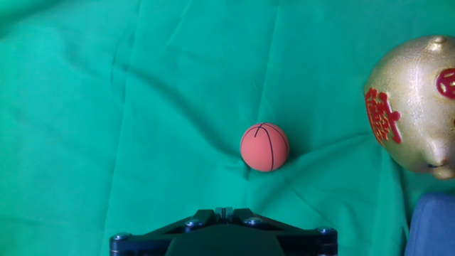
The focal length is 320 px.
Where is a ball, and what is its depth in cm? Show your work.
Position in the image: (264, 143)
Edges: (264, 122), (264, 171)
Apparent span = 171 − 122 = 49 px
True span ≈ 5.8 cm
Distance = focal length × true span ÷ apparent span = 320 × 5.8 ÷ 49 = 37.9 cm
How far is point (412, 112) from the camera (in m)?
0.324
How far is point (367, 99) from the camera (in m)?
0.379
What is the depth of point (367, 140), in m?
0.426
